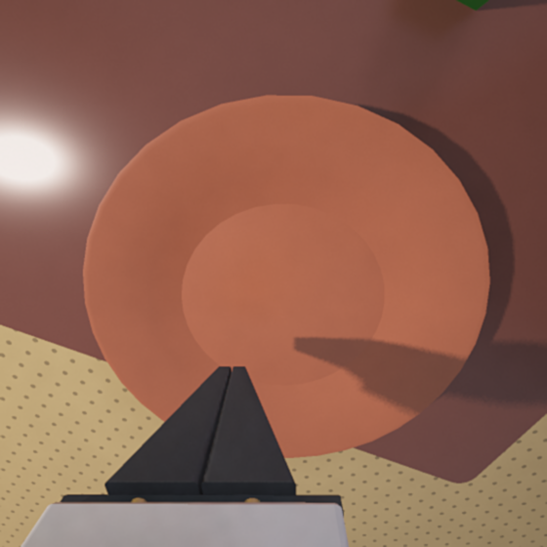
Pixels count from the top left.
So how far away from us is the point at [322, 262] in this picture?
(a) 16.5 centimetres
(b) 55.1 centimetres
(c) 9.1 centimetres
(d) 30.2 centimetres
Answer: a
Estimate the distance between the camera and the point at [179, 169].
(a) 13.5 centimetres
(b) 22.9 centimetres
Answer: a
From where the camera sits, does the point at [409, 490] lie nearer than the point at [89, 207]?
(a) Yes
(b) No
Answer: b
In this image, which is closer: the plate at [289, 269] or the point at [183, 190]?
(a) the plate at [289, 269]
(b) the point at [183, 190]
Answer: b
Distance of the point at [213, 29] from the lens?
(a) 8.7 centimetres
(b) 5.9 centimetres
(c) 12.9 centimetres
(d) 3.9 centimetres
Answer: c
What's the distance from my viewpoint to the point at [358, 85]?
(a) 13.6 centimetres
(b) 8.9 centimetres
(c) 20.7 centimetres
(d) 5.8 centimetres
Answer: a
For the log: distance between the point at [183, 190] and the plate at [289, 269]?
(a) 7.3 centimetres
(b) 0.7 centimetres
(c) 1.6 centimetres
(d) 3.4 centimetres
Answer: a
